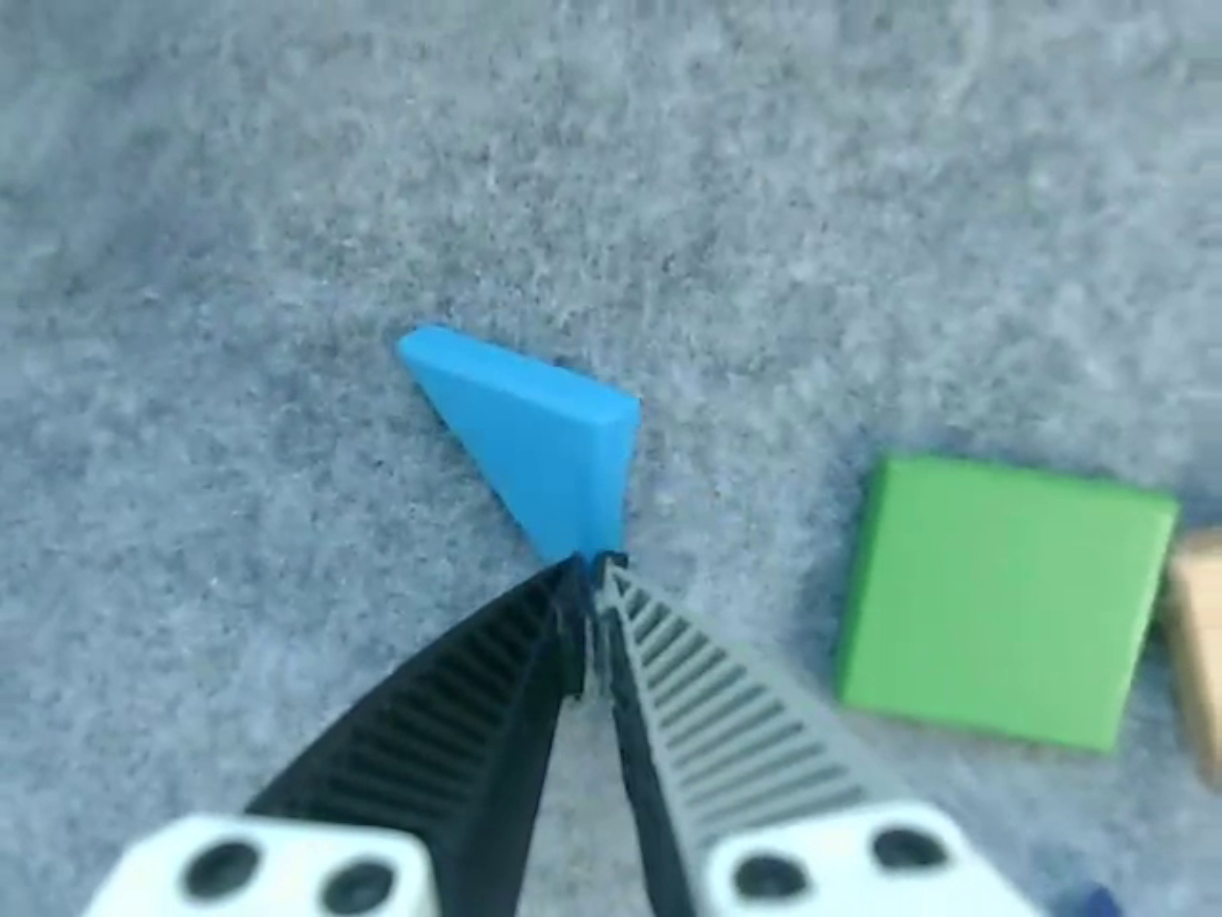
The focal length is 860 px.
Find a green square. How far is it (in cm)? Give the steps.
Pixel: (1007, 581)
Edges: (980, 728), (1029, 471)
Size in the image = sqrt((1029 - 980)**2 + (728 - 471)**2) = 262 px
Actual size ~ 3.4 cm
Distance = focal length * actual size / size in the image = 860 * 3.4 / 262 = 11.2 cm
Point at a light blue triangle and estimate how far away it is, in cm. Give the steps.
Pixel: (548, 434)
Edges: (479, 466), (597, 382)
Size in the image = sqrt((597 - 479)**2 + (466 - 382)**2) = 145 px
Actual size ~ 2.1 cm
Distance = focal length * actual size / size in the image = 860 * 2.1 / 145 = 12.5 cm
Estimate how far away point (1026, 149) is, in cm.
11.1
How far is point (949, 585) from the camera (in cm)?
11.0
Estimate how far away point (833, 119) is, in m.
0.114
